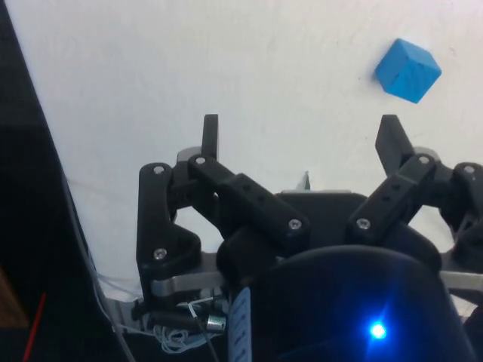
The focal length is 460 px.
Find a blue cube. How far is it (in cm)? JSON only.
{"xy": [408, 71], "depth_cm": 54.1}
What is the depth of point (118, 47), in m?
0.566
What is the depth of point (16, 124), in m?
1.577
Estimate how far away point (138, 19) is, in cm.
54.2
